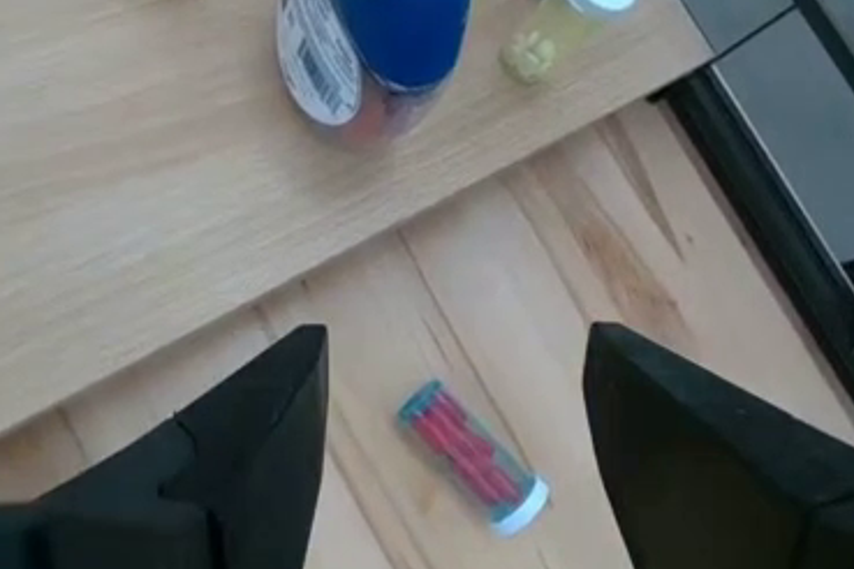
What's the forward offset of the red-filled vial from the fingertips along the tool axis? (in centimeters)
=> 15.0 centimetres
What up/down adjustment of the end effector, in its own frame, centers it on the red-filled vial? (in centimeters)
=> down 13.1 centimetres
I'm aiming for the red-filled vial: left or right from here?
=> right
